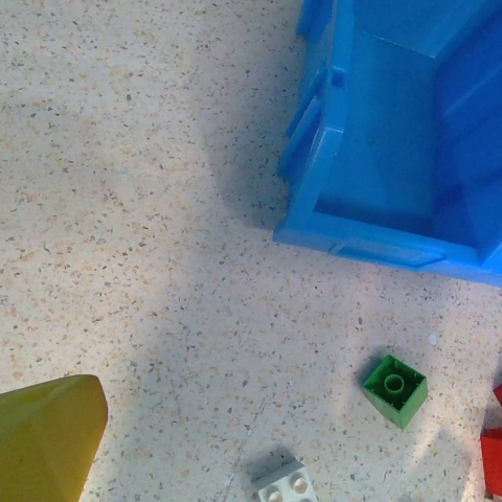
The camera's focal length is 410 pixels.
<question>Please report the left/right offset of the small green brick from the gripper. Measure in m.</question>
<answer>Right: 0.063 metres</answer>
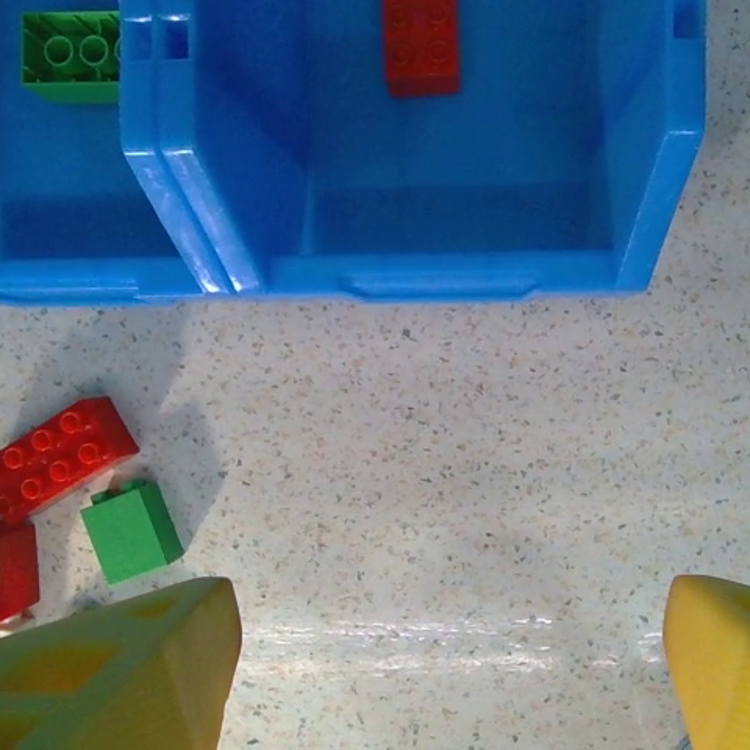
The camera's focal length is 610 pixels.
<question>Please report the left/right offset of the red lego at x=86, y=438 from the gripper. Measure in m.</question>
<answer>Left: 0.163 metres</answer>
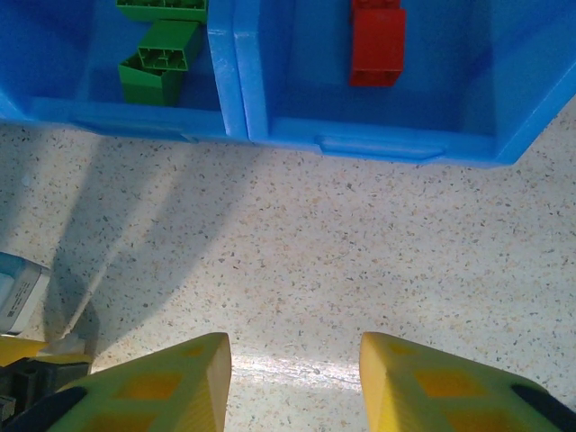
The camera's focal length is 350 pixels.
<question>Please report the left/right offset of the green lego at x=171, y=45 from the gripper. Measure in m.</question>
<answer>Left: 0.079 metres</answer>
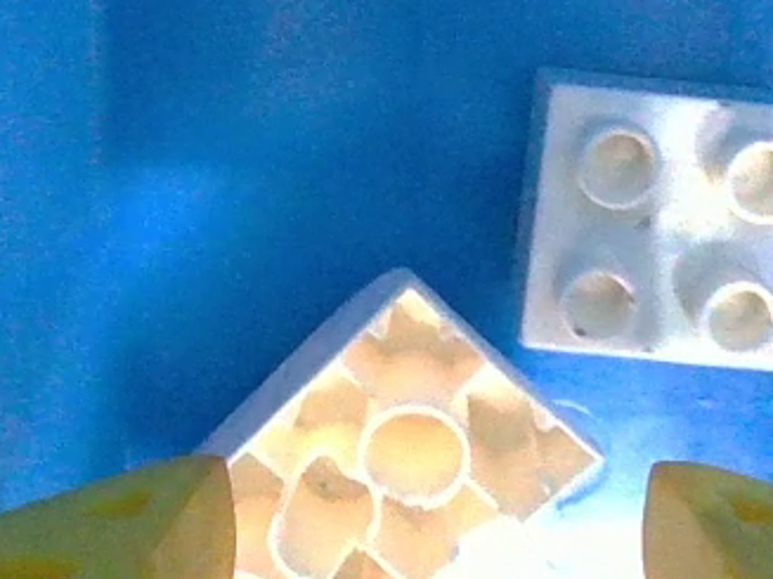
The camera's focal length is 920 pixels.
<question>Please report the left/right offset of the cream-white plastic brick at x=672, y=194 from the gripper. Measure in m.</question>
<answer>Right: 0.027 metres</answer>
